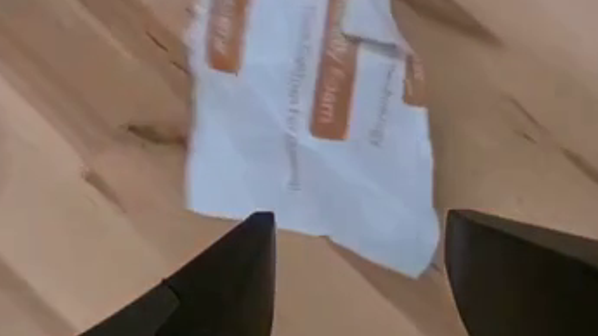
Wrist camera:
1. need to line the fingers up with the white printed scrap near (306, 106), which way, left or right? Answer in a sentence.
To line up with the white printed scrap near (306, 106), the gripper must shift left.
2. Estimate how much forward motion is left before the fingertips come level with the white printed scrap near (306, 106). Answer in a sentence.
The approach-axis offset between the TCP and the white printed scrap near (306, 106) is 4.8 centimeters.
